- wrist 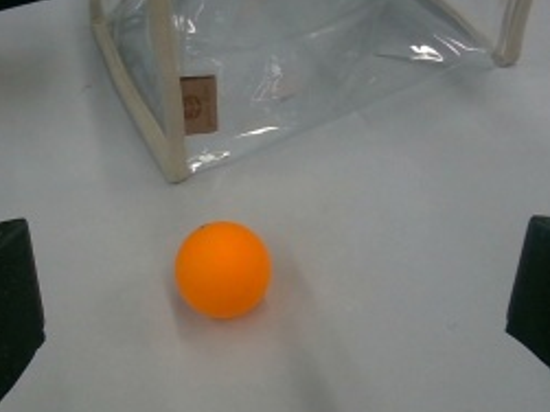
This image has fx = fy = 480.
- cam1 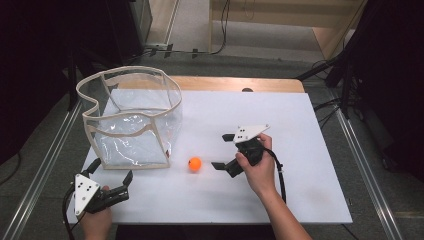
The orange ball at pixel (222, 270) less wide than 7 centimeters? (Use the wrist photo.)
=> yep
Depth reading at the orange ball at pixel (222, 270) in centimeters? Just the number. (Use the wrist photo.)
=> 18.6
